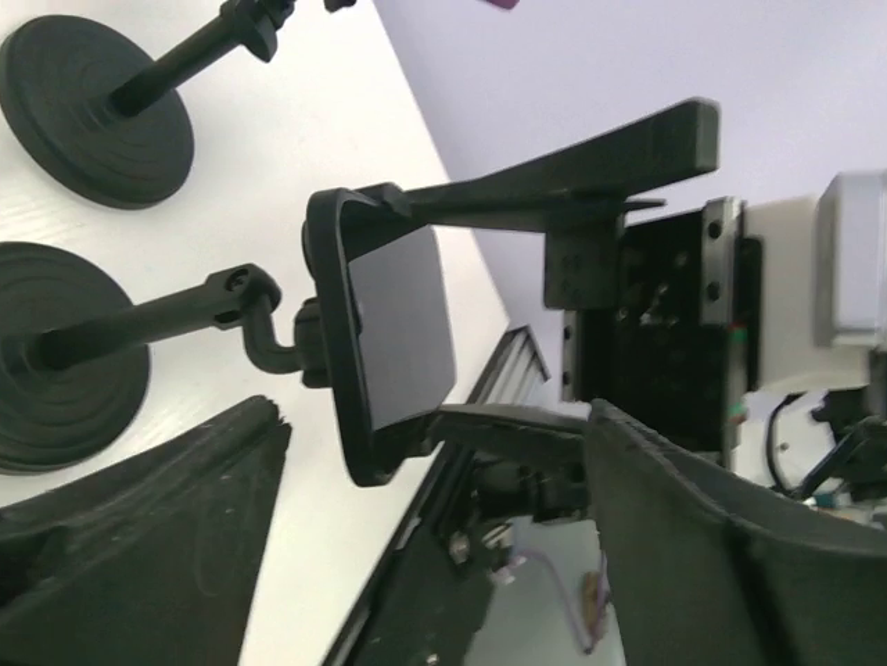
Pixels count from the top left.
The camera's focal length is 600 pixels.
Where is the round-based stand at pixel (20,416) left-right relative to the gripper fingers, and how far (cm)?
left: 19
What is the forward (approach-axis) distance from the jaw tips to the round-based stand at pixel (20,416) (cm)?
6
